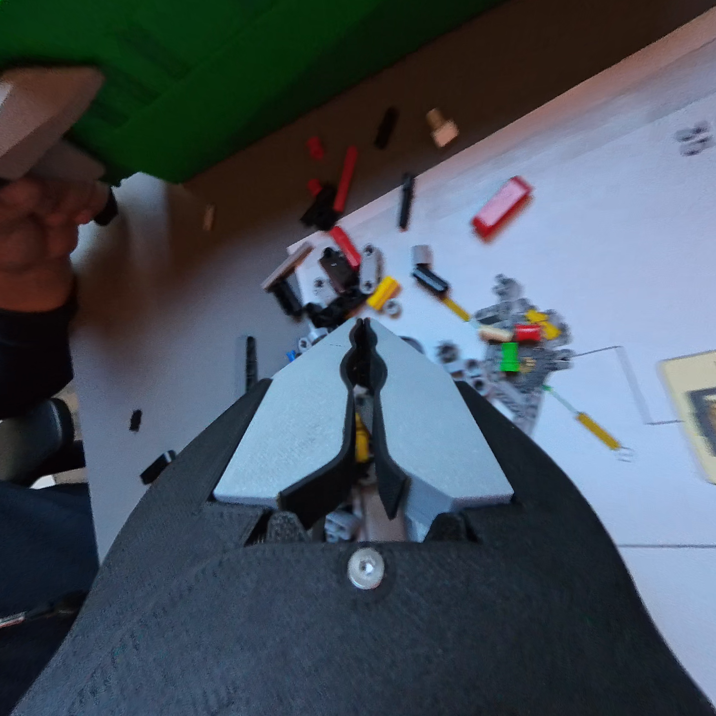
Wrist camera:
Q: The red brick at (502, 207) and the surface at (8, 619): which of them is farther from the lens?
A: The surface at (8, 619)
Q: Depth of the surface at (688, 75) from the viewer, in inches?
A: 3.9 in
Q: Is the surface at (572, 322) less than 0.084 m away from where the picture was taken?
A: No
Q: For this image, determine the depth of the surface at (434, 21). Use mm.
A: 129 mm
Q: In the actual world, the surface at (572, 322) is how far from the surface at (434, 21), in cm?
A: 13.7 cm
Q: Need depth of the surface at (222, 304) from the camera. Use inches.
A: 8.1 in
